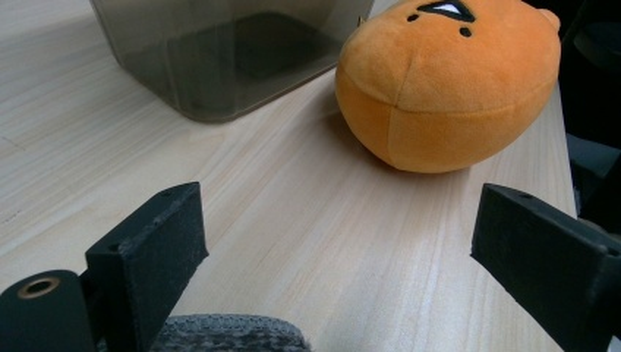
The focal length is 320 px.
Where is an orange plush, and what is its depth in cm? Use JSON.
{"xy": [447, 69], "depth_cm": 14.7}
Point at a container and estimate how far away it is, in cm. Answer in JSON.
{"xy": [218, 55], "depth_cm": 18.3}
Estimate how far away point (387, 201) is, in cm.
19.9
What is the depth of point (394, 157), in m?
0.188
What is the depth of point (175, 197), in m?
0.083
